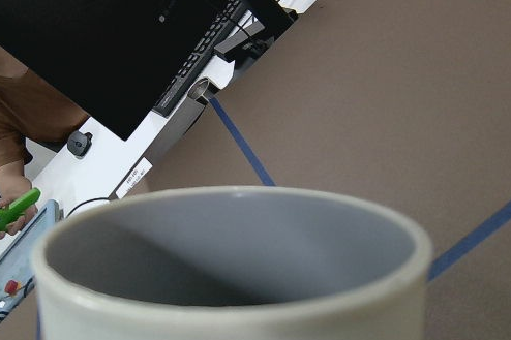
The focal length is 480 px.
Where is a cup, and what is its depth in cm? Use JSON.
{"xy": [197, 274], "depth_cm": 14.6}
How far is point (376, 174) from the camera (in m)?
0.41
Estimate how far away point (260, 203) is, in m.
0.14
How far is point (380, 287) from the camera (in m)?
0.08
